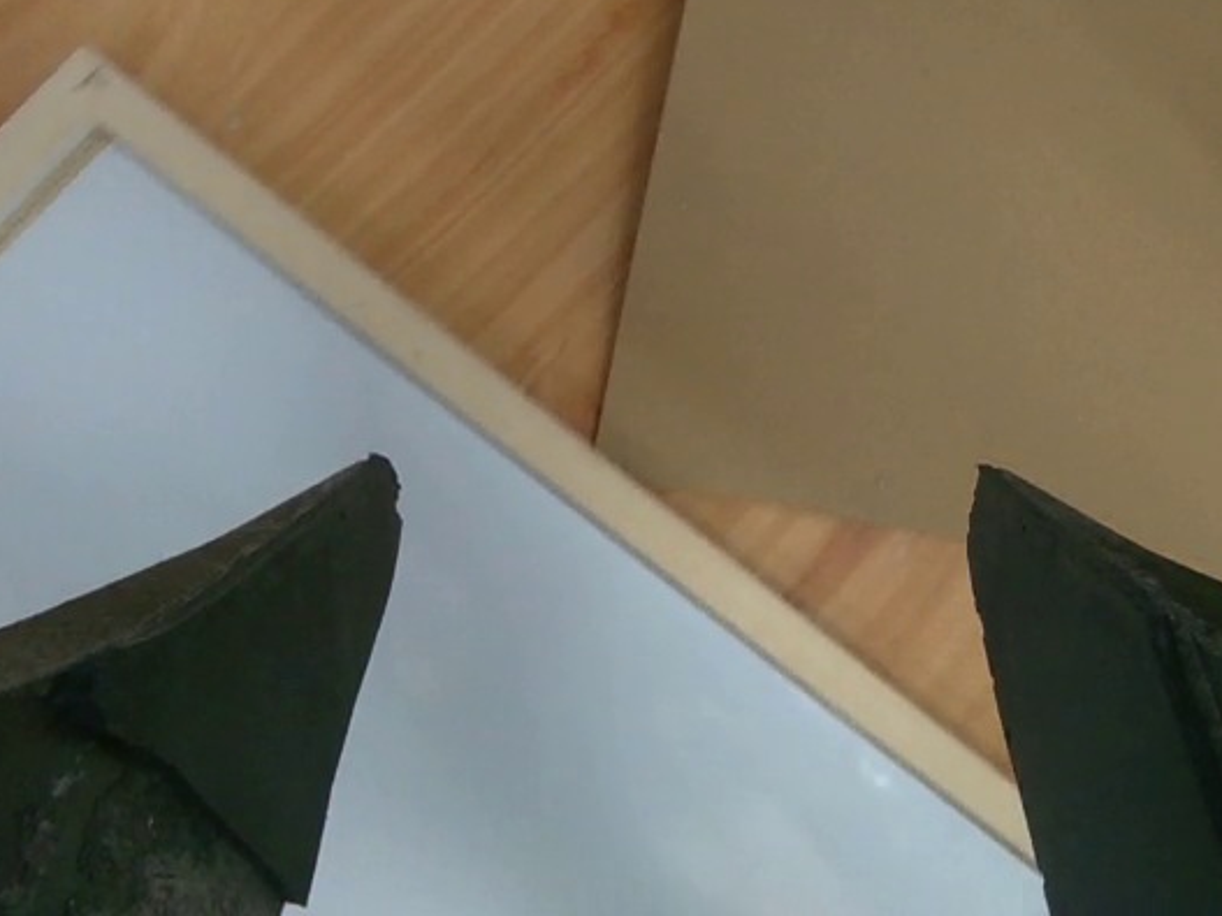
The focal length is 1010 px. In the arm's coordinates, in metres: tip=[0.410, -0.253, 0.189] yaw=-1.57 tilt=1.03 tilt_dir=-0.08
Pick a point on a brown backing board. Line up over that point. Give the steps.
Brown backing board: pixel (1109, 52)
Going straight down, the gripper lands at: (609, 492)
Gap right in the image ≈ 0.165 m
Gap up in the image ≈ 0.151 m
Image right, in the arm's axes = (cos(yaw), sin(yaw)) = (cos(-1.57), sin(-1.57)) = (0.001, -1.000)
Image up, in the arm's axes = (-sin(yaw), cos(yaw)) = (1.000, 0.001)
Move = gap right * image right + gap up * image up = 0.165 * (0.001, -1.000) + 0.151 * (1.000, 0.001) = (0.151, -0.165) m
Goal = tip + move = (0.410, -0.253) + (0.151, -0.165) = (0.561, -0.418) m
Distance to move = sqrt(0.151^2 + (-0.165)^2) = 0.224 m
Lined up before the move (within 0.02 m)? 0.224 >= 0.02, so no
